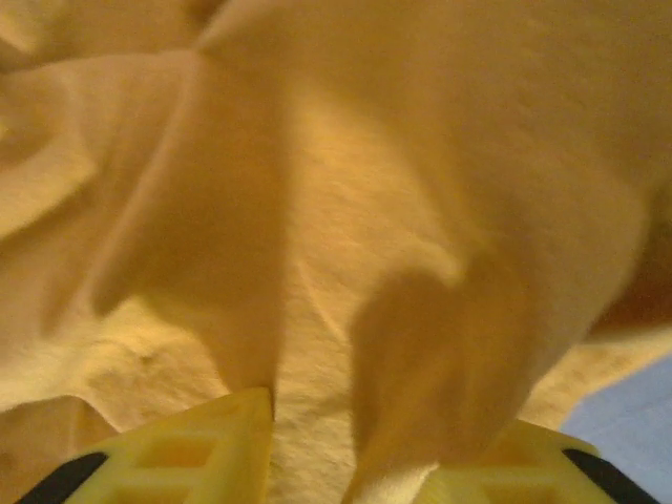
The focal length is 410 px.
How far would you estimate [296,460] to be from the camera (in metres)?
0.09

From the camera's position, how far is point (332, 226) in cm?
8.3

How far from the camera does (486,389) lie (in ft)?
0.23

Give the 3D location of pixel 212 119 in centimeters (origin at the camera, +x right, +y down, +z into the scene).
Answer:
(-2.3, -2.7, 8.2)

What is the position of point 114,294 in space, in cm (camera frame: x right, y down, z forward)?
(-4.4, 0.9, 8.5)

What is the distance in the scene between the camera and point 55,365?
0.300 ft

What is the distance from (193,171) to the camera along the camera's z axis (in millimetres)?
83

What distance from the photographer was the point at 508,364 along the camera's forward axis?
7.0 centimetres

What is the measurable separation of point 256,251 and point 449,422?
5.0 centimetres

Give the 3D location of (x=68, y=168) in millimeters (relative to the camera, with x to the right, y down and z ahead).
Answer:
(-56, -18, 87)

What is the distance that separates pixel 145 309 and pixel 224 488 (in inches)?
1.74

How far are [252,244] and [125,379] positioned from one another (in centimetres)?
4.5

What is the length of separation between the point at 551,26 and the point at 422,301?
5.5cm

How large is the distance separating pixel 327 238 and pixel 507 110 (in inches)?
1.63

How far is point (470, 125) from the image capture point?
0.08 m

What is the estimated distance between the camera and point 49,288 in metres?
0.09

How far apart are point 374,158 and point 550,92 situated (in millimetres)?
34

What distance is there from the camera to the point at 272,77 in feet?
0.27

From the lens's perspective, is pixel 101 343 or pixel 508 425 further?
pixel 101 343
